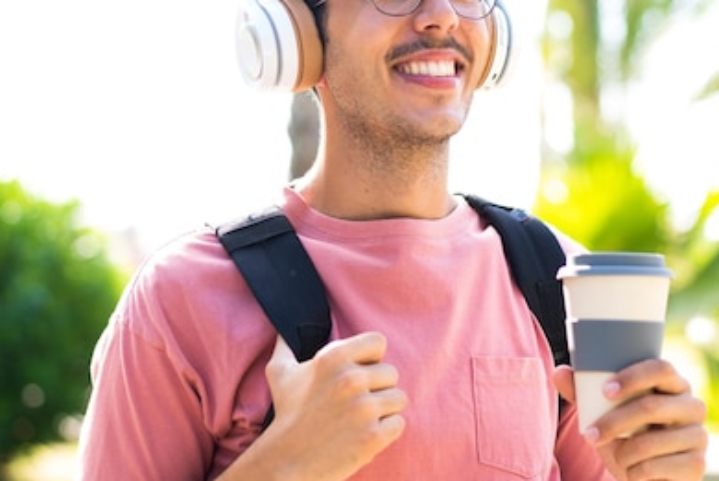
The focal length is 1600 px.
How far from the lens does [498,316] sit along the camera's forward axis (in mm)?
2577

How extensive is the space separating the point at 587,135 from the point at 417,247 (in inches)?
378

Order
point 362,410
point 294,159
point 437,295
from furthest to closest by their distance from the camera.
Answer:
point 294,159 → point 437,295 → point 362,410

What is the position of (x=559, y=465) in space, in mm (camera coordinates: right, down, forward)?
(338, 380, 2714)

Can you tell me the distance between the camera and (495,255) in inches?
104

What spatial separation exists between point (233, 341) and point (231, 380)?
6 centimetres

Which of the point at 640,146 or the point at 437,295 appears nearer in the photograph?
the point at 437,295

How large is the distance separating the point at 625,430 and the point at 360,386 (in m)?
0.36

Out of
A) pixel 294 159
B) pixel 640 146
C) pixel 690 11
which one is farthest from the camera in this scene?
pixel 690 11

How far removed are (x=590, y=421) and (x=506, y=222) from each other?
0.57 meters

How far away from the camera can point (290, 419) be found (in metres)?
2.19

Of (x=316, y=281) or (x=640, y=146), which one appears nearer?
(x=316, y=281)

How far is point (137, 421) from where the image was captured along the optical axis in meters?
2.37

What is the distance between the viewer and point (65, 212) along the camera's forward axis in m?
11.8

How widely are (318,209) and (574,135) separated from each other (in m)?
10.1

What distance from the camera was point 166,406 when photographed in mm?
2382

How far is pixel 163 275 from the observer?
95.9 inches

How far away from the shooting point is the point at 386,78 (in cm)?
258

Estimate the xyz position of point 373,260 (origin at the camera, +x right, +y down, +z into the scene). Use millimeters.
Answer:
(22, 32, 2539)

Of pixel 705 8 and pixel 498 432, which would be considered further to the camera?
pixel 705 8

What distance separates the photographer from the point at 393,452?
2.39m

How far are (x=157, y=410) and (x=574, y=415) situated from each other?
719 mm

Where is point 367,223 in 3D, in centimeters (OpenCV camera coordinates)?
(1, -3, 259)
